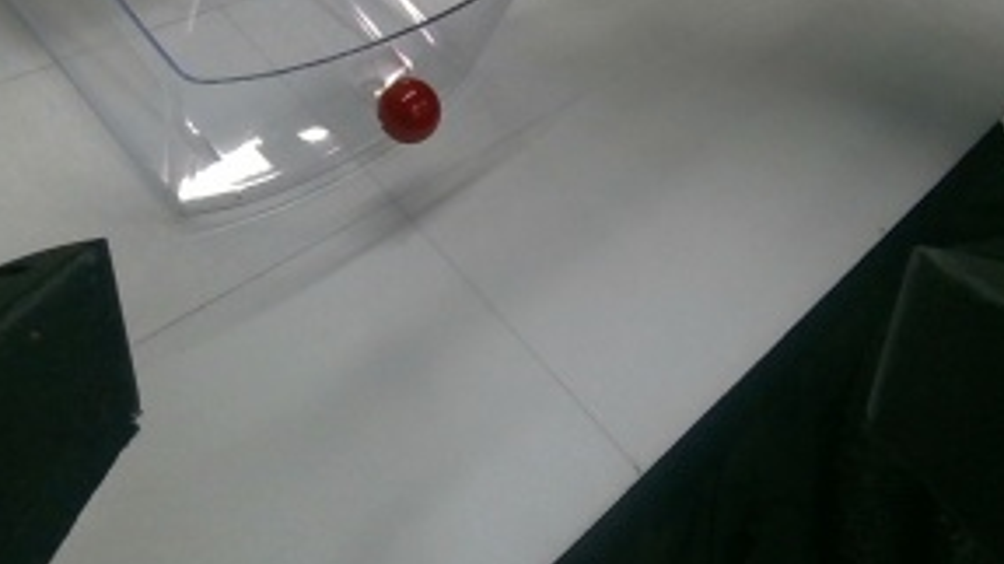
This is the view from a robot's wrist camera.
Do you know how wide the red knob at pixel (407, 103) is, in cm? 1.6
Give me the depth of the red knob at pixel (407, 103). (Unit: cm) 20.0
